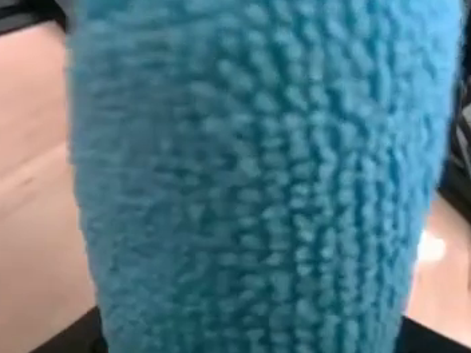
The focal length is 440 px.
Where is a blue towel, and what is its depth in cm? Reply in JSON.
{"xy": [264, 71], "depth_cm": 4.4}
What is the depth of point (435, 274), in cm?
27.5
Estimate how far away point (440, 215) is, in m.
0.326
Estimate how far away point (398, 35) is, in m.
0.045
